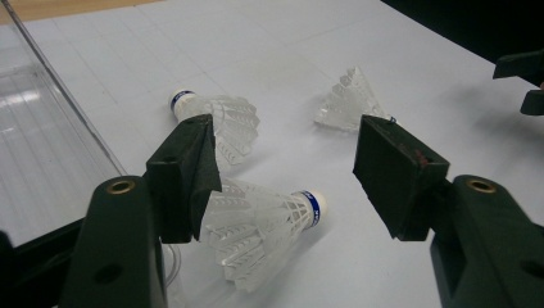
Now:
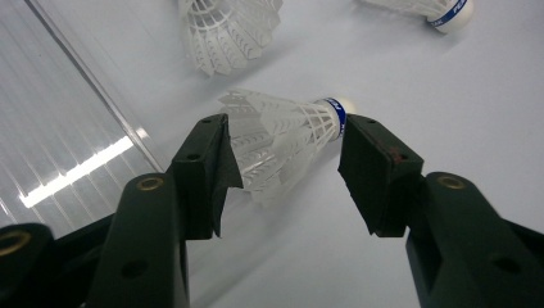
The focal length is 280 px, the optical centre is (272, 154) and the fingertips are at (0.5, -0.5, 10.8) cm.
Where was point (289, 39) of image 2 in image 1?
[265, 150]
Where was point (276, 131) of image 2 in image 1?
[258, 207]
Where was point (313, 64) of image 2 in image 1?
[286, 169]
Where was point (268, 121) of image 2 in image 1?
[252, 198]
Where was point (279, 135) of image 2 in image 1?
[260, 212]
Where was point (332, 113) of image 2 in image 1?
[306, 202]
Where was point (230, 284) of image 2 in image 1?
out of view
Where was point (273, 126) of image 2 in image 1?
[256, 203]
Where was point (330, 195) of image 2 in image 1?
[313, 283]
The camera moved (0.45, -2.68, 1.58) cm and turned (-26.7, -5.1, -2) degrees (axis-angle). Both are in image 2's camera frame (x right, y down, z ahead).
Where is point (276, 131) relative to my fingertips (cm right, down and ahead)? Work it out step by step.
Same point in image 1: (258, 207)
Lens distortion: small
Corrected for the turn = (258, 207) rotated by (26.7, 5.1, 2) degrees = (284, 74)
Parallax in y = 74 - 131 = -57 px
Pixels from centre = 74 - 154 = -80 px
Depth = (focal length × move down - pixels from centre × move ahead) / parallax = (280 × (-2.68) - (-80) × 1.58) / (-57) = (-750.4 - (-126.4)) / (-57) = -624 / (-57) = 10.9 cm
Right of the camera = (x - centre x) × depth / focal length = (276 - 272) × 10.9 / 280 = 0.2 cm
Down from the camera = (y - centre y) × depth / focal length = (131 - 154) × 10.9 / 280 = -0.9 cm
Offset = (right, down, depth) - fingertips = (0.2, -0.9, 10.9) - (0.5, -0.5, 10.8) = (-0.3, -0.4, 0.1) cm
Would the fingertips close on that exact spot? yes
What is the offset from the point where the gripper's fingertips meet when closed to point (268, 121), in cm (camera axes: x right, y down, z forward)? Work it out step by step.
Same point in image 1: (252, 198)
Lens distortion: small
Corrected for the turn = (252, 198) rotated by (26.7, 5.1, 2) degrees = (278, 64)
Parallax in y = 64 - 121 = -57 px
Pixels from centre = 64 - 154 = -90 px
Depth = (focal length × move down - pixels from centre × move ahead) / parallax = (280 × (-2.68) - (-90) × 1.58) / (-57) = (-750.4 - (-142.2)) / (-57) = -608.2 / (-57) = 10.7 cm
Right of the camera = (x - centre x) × depth / focal length = (268 - 272) × 10.7 / 280 = -0.2 cm
Down from the camera = (y - centre y) × depth / focal length = (121 - 154) × 10.7 / 280 = -1.3 cm
Offset = (right, down, depth) - fingertips = (-0.2, -1.3, 10.7) - (0.5, -0.5, 10.8) = (-0.7, -0.8, -0.1) cm
Would the fingertips close on that exact spot? yes
